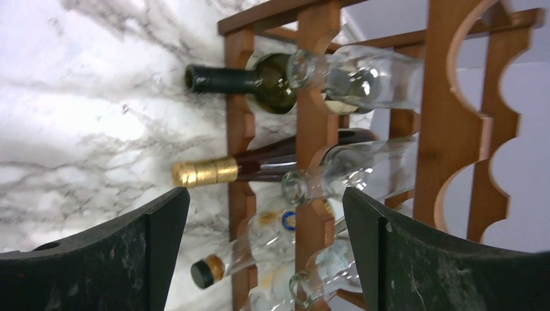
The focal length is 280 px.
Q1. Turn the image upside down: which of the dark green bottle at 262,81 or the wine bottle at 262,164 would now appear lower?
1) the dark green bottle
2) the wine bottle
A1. 1

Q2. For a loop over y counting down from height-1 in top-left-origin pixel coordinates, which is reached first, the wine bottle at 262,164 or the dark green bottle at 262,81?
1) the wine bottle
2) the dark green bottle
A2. 1

